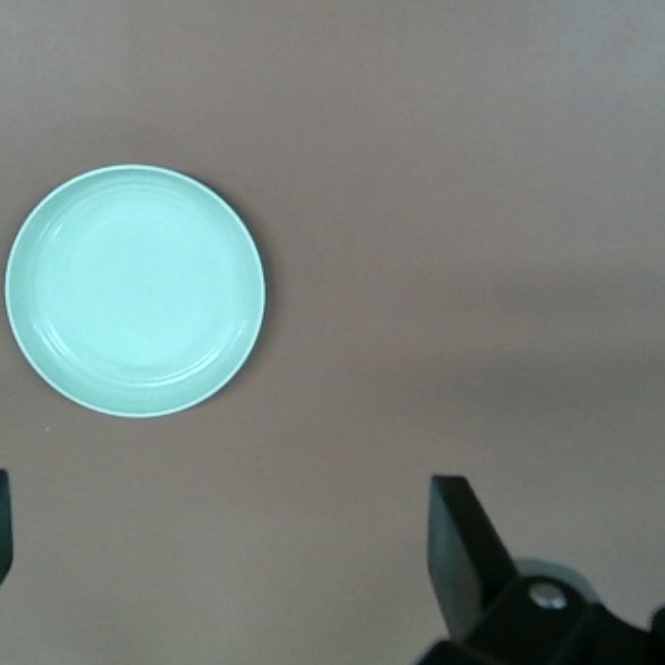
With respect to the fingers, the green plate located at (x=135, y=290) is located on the left.
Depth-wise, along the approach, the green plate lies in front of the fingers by 0.402 meters.
